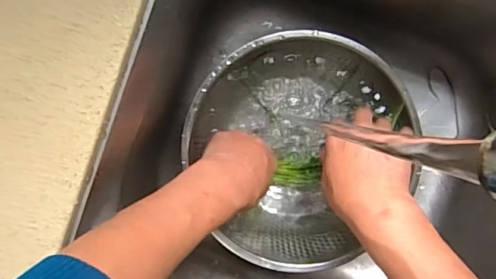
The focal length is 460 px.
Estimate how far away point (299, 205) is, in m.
0.485
